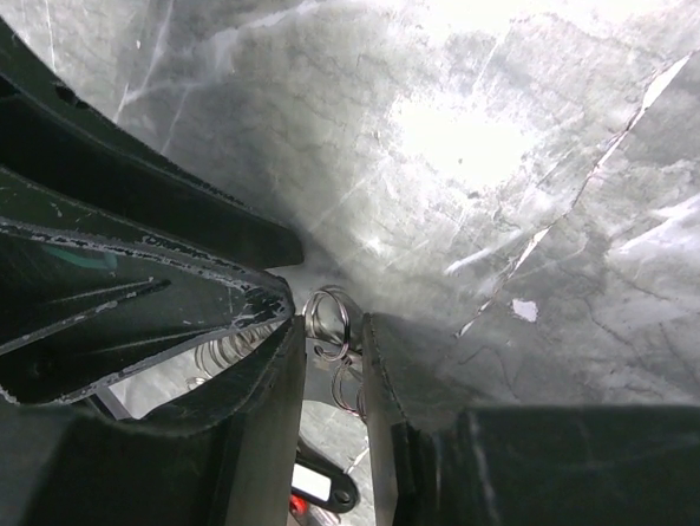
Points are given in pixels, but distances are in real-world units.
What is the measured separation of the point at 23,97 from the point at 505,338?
0.143 metres

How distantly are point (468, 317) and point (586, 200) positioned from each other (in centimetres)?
4.4

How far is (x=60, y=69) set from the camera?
213 mm

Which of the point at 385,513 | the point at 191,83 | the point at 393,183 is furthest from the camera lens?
the point at 191,83

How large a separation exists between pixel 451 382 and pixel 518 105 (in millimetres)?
80

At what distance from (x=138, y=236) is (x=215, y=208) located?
0.034 metres

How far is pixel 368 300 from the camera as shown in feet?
0.486

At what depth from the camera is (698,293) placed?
9.4 centimetres

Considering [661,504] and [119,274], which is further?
[119,274]

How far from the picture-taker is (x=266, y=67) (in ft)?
0.461

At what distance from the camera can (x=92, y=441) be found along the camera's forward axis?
0.037 metres

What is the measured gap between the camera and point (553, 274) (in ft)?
0.362

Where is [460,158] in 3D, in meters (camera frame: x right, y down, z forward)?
(0.027, -0.026, 0.114)

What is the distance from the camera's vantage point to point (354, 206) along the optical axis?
13.8 centimetres

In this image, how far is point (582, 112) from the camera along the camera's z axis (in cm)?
9.5

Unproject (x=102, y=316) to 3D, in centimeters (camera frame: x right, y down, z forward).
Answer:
(-6.8, 1.5, 12.7)

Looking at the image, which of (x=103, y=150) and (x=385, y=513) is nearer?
(x=385, y=513)

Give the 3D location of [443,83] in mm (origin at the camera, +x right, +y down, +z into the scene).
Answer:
(22, -43, 110)

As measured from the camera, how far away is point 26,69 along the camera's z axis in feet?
0.413

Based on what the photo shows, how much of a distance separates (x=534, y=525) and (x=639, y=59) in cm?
9.1

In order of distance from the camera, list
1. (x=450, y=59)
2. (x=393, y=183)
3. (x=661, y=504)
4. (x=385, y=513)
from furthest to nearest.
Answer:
1. (x=393, y=183)
2. (x=450, y=59)
3. (x=385, y=513)
4. (x=661, y=504)
